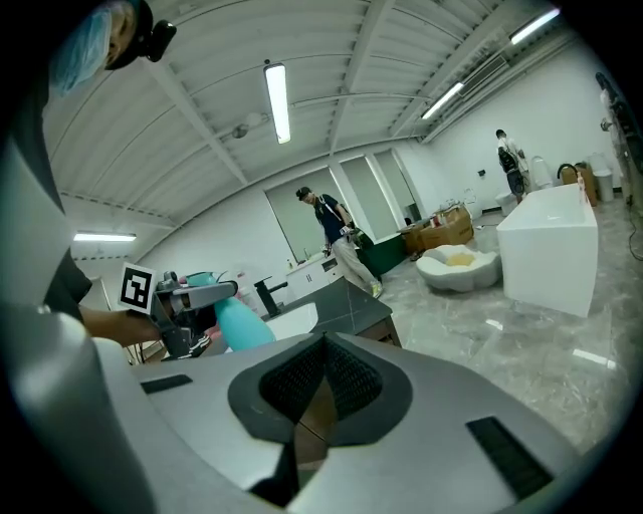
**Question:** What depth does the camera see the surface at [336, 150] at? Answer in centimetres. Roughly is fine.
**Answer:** 292 cm

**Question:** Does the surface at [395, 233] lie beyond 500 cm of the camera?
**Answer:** no

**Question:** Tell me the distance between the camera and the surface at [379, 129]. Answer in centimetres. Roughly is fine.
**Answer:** 288 cm

